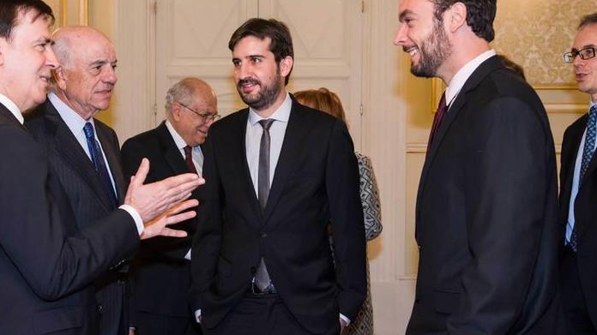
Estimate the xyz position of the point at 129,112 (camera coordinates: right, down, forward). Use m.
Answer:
(-1.30, -0.42, 5.85)

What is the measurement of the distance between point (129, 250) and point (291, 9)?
157 inches

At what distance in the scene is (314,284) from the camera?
9.72ft

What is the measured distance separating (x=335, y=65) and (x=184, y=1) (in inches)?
50.2

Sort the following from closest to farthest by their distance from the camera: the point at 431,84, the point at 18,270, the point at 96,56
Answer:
the point at 18,270 < the point at 96,56 < the point at 431,84

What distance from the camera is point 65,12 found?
5.65 meters

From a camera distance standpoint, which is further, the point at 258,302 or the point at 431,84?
the point at 431,84

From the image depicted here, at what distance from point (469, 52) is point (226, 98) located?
392 centimetres

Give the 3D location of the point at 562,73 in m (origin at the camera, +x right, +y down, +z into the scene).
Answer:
(1.98, -0.71, 5.71)

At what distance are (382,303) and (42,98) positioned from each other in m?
4.06

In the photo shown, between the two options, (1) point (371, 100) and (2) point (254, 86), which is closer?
(2) point (254, 86)

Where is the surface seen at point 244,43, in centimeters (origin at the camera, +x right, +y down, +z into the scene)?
(-22, -52, 316)

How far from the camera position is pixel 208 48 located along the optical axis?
5922 millimetres

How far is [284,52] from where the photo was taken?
3.20 metres

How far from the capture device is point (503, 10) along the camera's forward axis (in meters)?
5.74

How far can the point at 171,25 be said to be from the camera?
5928mm

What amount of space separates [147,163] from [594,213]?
5.96 feet

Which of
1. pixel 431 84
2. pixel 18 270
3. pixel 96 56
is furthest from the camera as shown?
pixel 431 84

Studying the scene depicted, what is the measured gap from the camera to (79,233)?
2.11 metres

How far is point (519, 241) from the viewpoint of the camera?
186 centimetres

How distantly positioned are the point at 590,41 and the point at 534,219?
70.6 inches

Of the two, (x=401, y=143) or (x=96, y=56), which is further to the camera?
(x=401, y=143)

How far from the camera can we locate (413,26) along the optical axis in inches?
86.2
